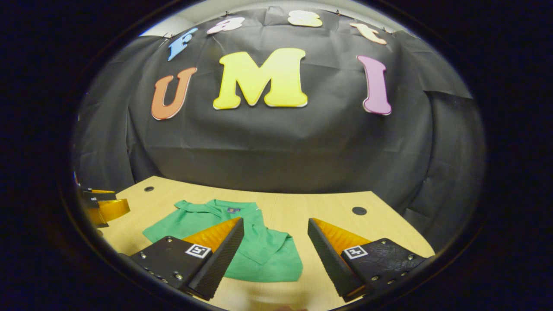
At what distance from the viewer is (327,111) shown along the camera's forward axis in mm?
433

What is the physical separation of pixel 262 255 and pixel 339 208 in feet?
0.960

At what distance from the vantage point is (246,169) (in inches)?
19.89

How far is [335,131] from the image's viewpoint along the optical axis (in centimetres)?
44.8

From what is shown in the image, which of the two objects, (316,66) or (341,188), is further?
(341,188)

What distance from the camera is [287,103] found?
440mm

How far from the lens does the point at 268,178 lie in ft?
1.678

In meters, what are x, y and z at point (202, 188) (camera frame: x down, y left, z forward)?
(0.134, 0.302, 0.489)

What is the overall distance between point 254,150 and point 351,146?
1.158 feet

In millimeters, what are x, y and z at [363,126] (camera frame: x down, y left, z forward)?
(-137, -320, 433)

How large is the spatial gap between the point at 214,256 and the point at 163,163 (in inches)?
26.77

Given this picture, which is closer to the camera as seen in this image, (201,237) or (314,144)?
(201,237)

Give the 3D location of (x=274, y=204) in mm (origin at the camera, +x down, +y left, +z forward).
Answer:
(167, 9, 421)

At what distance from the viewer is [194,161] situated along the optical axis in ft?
1.643

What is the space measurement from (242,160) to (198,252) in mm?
447

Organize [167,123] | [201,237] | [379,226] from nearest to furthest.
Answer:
[201,237], [379,226], [167,123]

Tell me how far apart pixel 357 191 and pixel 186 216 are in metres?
0.639

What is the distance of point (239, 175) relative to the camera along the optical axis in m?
0.514

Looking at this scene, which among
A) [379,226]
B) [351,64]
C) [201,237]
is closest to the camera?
[201,237]

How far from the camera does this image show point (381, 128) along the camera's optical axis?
42.5 cm

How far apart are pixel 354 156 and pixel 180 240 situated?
1.793 feet

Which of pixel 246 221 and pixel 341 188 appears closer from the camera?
pixel 246 221

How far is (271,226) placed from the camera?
0.305 meters
